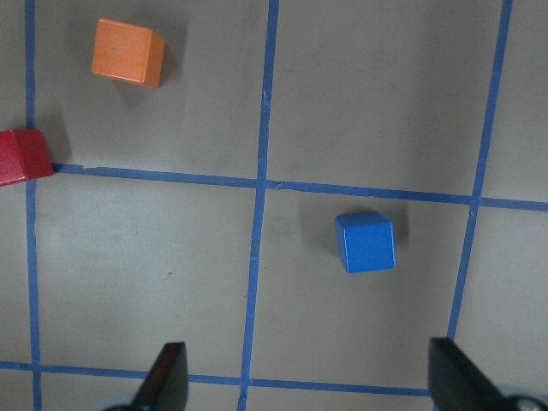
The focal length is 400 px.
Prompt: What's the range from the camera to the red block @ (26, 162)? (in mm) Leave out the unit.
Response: 375

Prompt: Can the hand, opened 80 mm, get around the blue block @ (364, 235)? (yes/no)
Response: Yes.

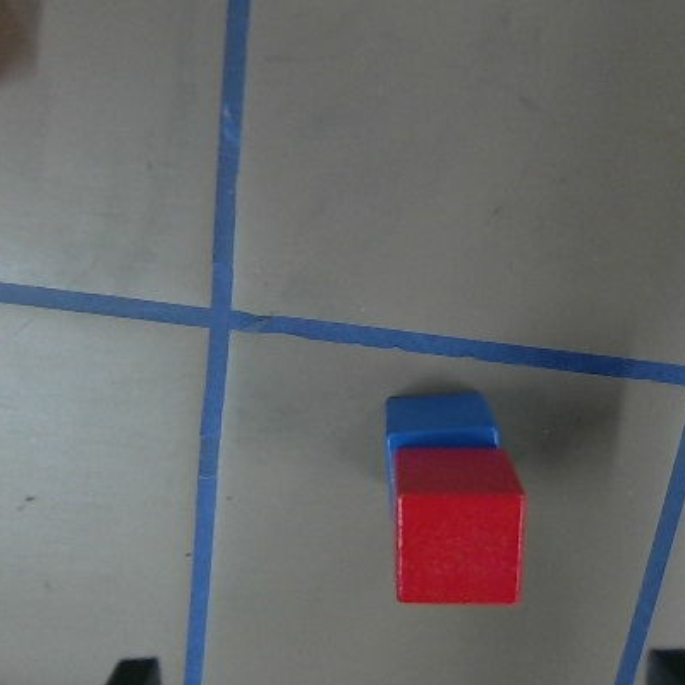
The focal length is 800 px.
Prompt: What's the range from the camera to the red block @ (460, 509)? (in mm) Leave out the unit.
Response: 304

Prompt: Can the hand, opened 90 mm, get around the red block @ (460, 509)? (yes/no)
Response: Yes.

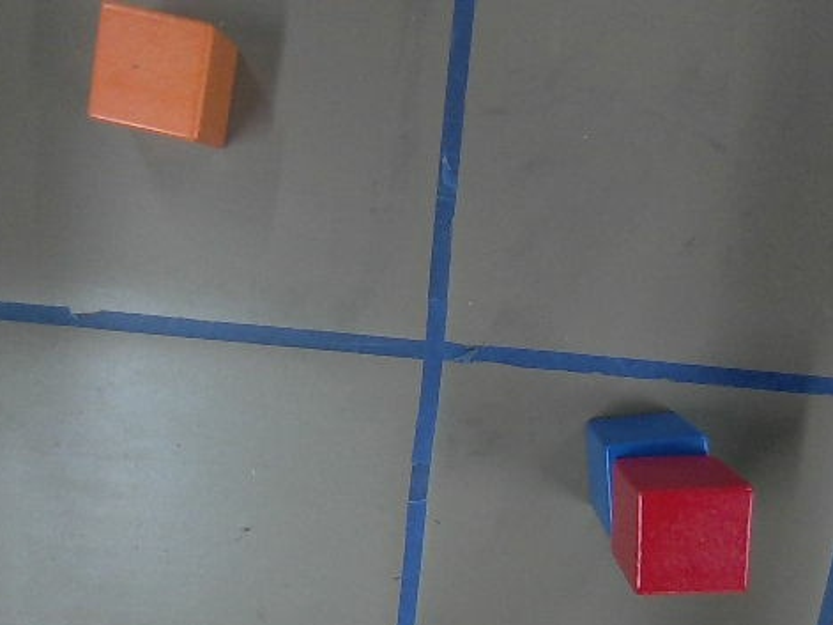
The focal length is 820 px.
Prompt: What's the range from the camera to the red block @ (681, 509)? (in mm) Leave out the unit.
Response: 346

